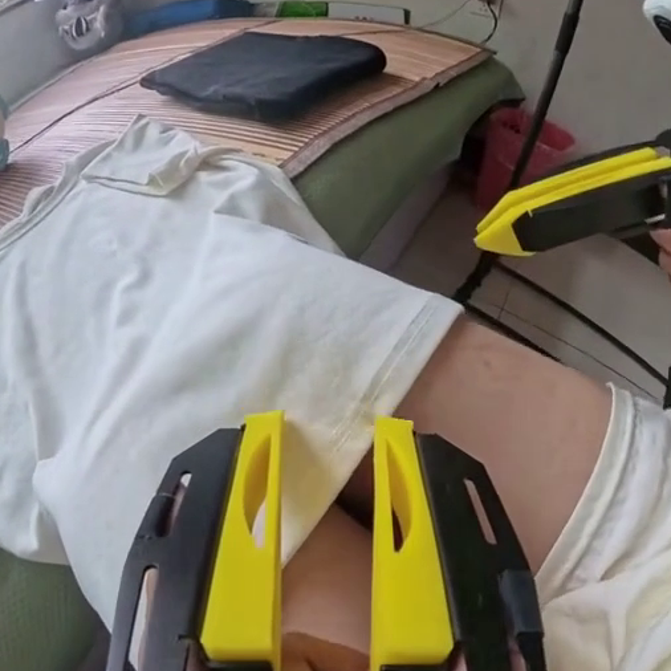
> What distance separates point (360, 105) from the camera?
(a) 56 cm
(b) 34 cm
a
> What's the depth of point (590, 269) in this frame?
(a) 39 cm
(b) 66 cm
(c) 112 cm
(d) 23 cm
c
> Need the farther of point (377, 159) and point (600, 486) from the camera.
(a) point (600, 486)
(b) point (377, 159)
b
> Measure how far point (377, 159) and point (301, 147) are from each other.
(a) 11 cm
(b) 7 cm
a
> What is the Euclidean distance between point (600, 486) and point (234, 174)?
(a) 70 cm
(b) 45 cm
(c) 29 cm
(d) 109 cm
b
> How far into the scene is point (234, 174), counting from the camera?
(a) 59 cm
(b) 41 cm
b
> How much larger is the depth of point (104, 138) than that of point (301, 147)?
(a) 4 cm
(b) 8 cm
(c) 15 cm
b
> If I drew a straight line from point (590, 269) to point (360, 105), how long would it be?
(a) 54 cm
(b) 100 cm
b
